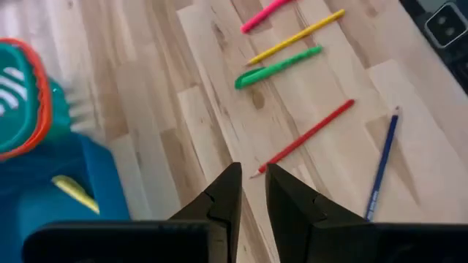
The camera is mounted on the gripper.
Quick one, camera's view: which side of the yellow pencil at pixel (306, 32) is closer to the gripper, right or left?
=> Left
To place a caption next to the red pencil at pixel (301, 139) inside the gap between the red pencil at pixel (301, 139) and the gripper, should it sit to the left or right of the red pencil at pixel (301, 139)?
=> Left
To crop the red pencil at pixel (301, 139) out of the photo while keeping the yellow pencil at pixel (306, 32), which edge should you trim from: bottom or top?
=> Bottom
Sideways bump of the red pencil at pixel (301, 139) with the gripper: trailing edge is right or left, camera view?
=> Left
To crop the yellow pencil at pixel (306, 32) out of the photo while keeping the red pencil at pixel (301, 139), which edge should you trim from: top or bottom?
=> Top
